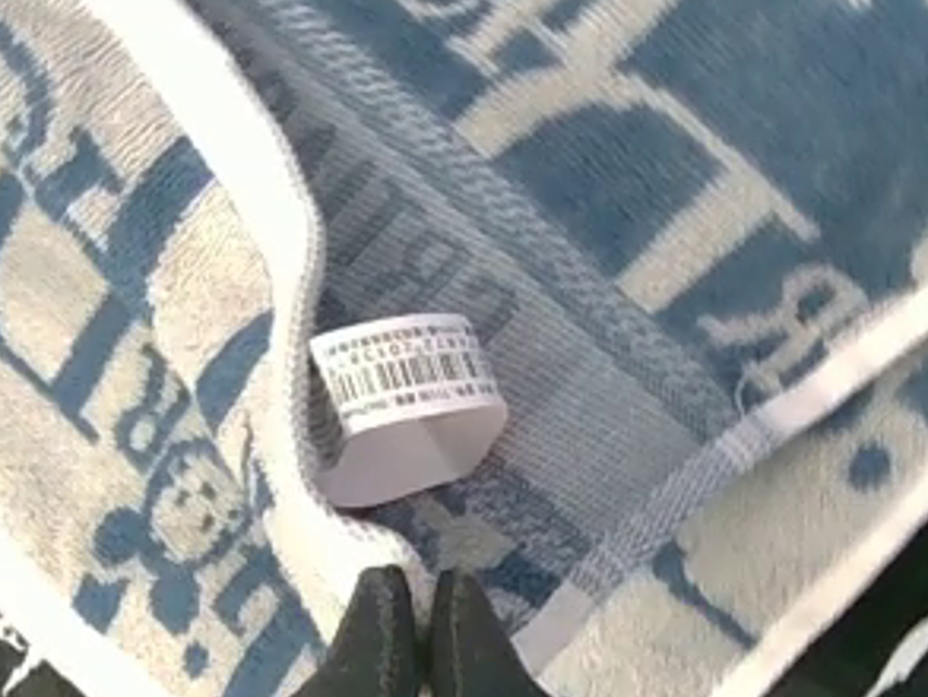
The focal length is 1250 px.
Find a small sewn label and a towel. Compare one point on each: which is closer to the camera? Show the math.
Small sewn label: pixel (410, 381), depth ~ 17.5 cm
Towel: pixel (768, 39), depth ~ 20.0 cm
Depths: 17.5 < 20.0
Answer: small sewn label
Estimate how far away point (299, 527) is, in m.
0.167
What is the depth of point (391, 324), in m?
0.177
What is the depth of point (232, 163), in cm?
19.3
